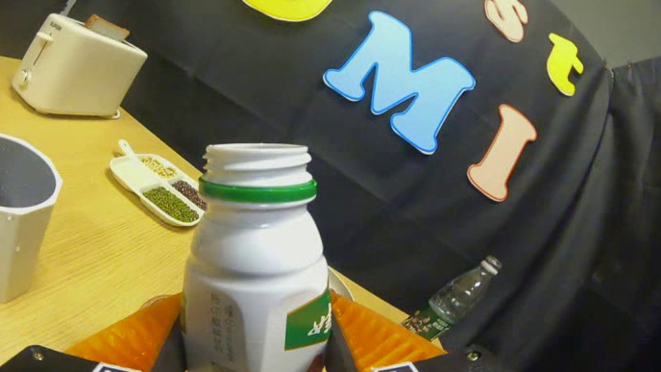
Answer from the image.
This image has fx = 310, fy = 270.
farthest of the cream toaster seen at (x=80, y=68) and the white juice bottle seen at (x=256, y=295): the cream toaster
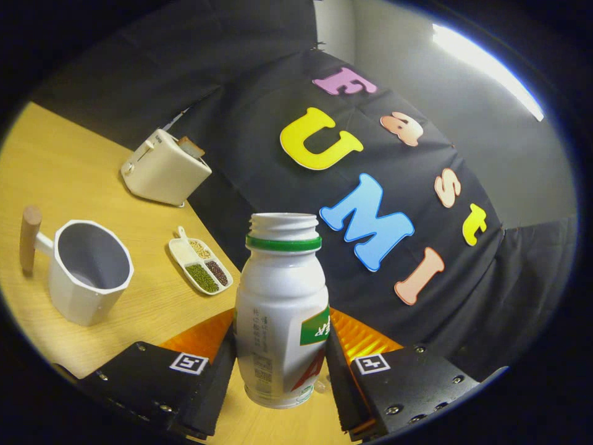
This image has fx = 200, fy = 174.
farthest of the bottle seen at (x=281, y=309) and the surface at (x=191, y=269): the surface at (x=191, y=269)
